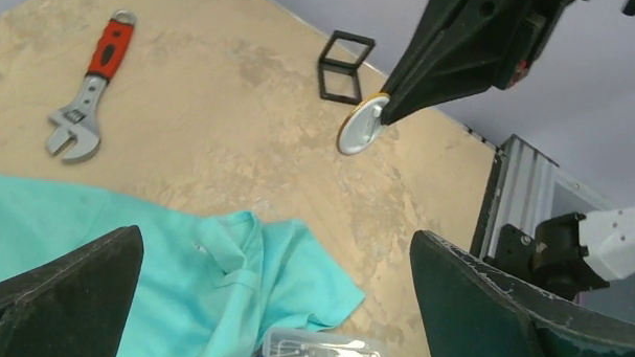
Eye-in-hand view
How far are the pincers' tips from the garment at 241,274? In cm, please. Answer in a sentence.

I'd put it at 29.0 cm.

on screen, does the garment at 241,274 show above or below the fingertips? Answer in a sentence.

The garment at 241,274 appears below the fingertips in the picture.

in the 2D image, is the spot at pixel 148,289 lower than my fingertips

Yes.

